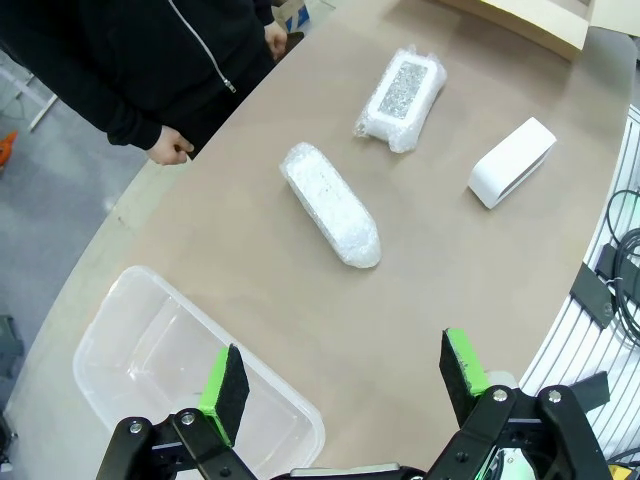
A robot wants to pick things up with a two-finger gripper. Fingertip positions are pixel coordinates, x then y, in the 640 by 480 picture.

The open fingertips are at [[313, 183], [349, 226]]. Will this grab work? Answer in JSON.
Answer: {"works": false, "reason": "too_narrow"}

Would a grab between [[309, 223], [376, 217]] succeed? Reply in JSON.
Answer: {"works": true}

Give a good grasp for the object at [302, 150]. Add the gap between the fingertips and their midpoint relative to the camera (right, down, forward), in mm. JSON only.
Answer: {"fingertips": [[305, 221], [355, 187]], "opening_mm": 77, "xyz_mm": [15, -51, 456]}

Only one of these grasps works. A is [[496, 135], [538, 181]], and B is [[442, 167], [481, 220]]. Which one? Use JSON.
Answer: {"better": "A", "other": "misses"}

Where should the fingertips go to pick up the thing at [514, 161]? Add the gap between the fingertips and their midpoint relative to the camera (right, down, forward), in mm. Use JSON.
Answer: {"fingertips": [[488, 142], [534, 185]], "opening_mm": 86, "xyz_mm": [259, -109, 430]}

